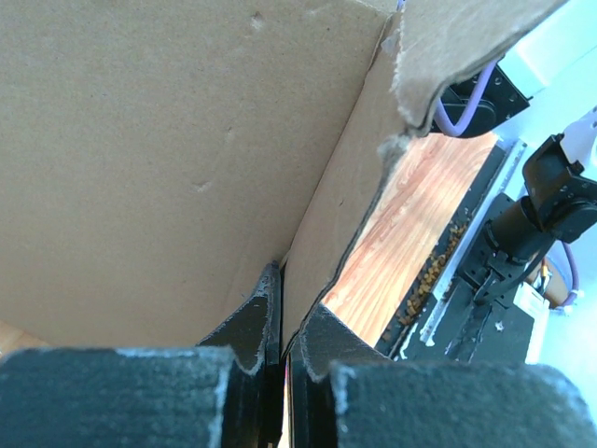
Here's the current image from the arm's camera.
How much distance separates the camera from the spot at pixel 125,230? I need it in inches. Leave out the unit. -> 6.1
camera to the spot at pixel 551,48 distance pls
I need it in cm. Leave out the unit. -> 30.4
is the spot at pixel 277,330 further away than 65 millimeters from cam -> Yep.
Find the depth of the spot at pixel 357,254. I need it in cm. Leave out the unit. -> 42.1
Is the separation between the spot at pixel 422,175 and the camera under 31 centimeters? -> Nope.
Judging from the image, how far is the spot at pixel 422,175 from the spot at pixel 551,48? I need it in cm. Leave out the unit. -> 25.4
